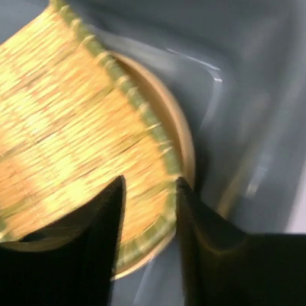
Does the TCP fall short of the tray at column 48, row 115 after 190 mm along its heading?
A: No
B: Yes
A

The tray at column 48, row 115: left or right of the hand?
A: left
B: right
A

